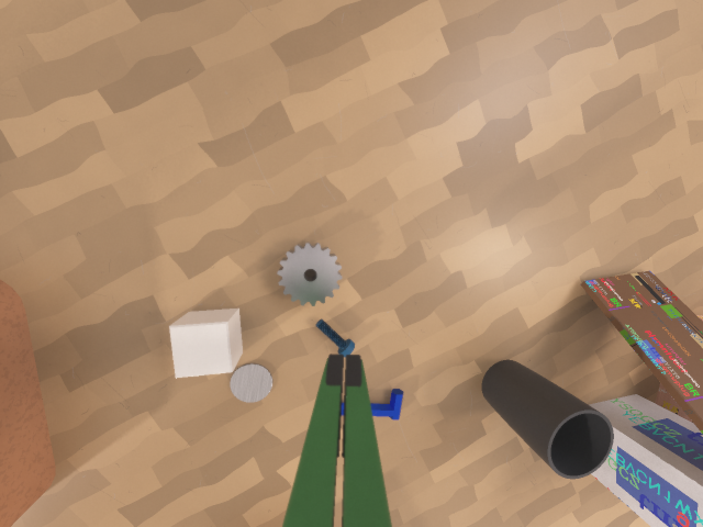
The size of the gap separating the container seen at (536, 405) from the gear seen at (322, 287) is 0.13 m.
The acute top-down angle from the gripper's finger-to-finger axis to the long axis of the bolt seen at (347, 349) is 44 degrees.
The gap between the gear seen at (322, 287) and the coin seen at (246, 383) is 0.05 m.
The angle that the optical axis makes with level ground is 79 degrees.
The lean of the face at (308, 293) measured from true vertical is 90 degrees.
